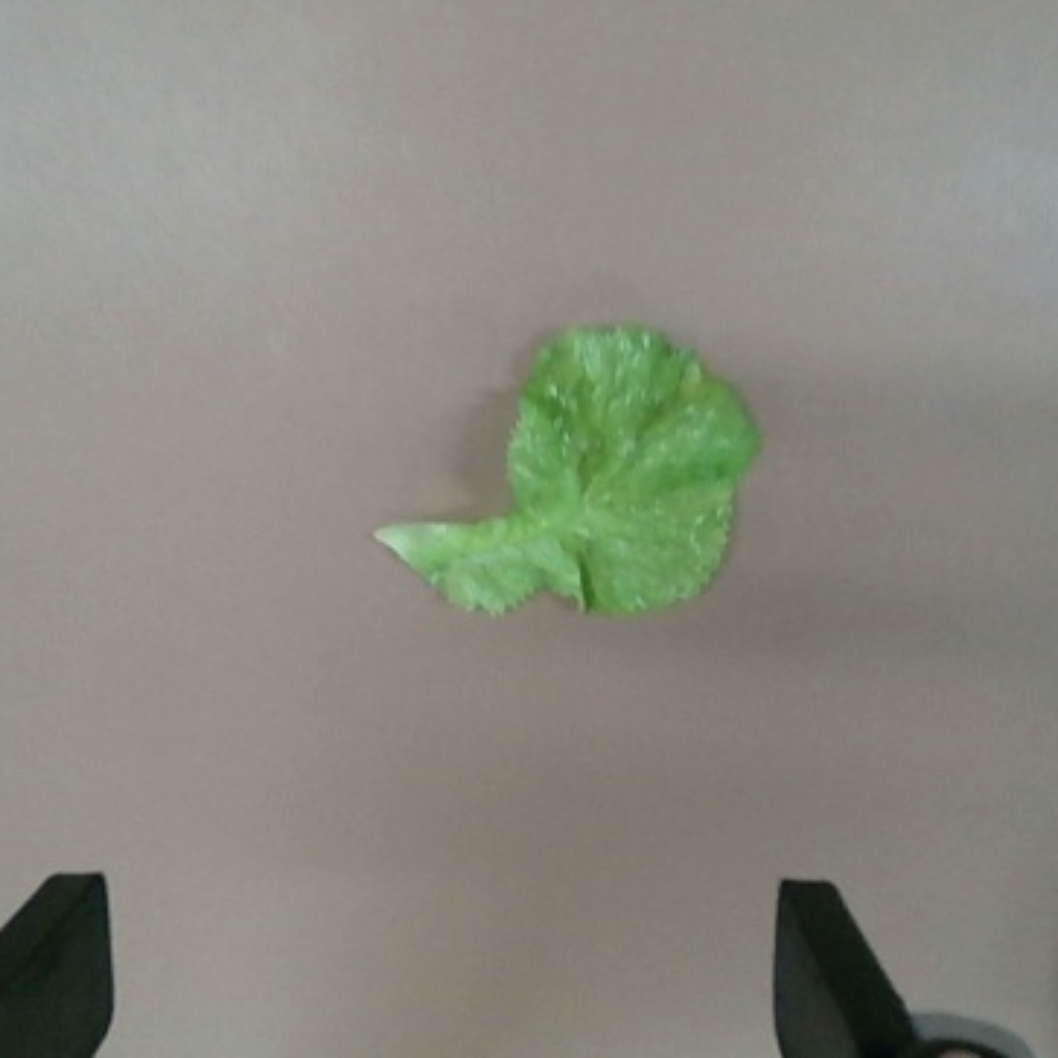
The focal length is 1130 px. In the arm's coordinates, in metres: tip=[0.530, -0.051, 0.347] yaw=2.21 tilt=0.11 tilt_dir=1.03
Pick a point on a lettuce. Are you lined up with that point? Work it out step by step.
Lettuce: pixel (631, 459)
Spot straight below the gripper: (457, 506)
Gap right in the image: about 0.077 m
Gap up in the image: about 0.021 m
Image right, in the arm's axes = (cos(yaw), sin(yaw)) = (cos(2.21), sin(2.21)) = (-0.597, 0.803)
Image up, in the arm's axes = (-sin(yaw), cos(yaw)) = (-0.803, -0.597)
Move = gap right * image right + gap up * image up = 0.077 * (-0.597, 0.803) + 0.021 * (-0.803, -0.597) = (-0.063, 0.049) m
New position = tip + move = (0.530, -0.051) + (-0.063, 0.049) = (0.467, -0.002) m
Length of the move = sqrt((-0.063)^2 + 0.049^2) = 0.080 m
Lined up (within 0.02 m)? 0.080 >= 0.02, so no
